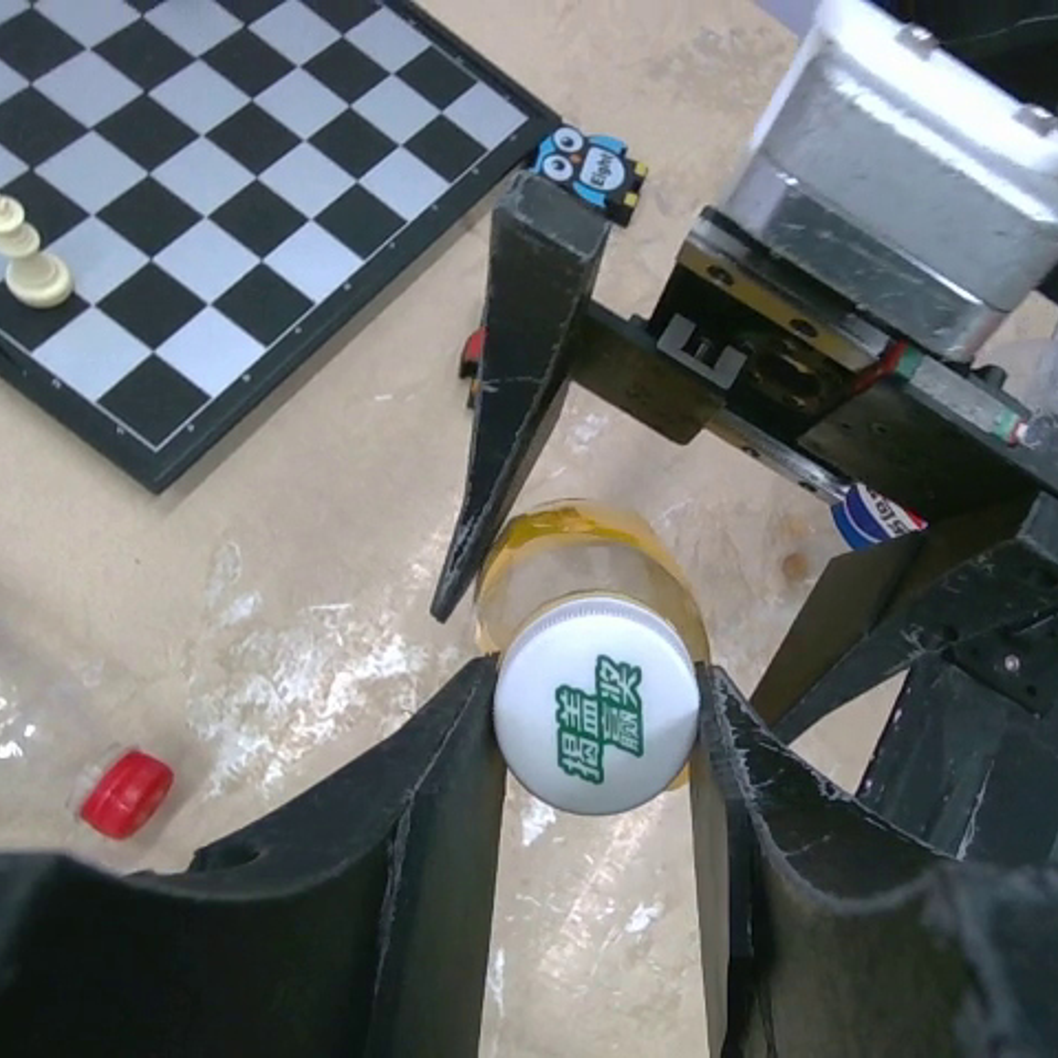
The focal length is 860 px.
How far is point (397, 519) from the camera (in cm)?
43.1
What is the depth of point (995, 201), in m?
0.106
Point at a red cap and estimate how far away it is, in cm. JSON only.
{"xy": [133, 787], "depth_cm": 32.7}
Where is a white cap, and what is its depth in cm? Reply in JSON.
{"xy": [598, 688], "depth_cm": 12.1}
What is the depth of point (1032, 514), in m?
0.166
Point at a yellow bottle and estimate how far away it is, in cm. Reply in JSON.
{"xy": [583, 605], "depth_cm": 12.4}
